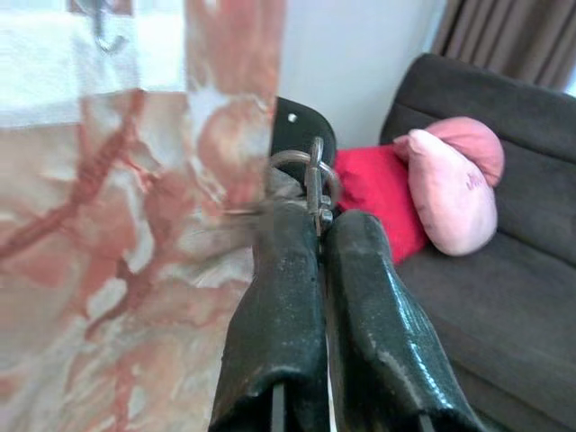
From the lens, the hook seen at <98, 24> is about 6 inches away.
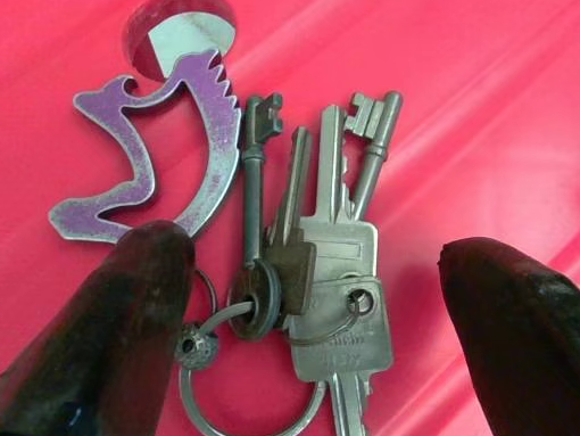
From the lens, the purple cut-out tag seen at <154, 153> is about 5 inches away.
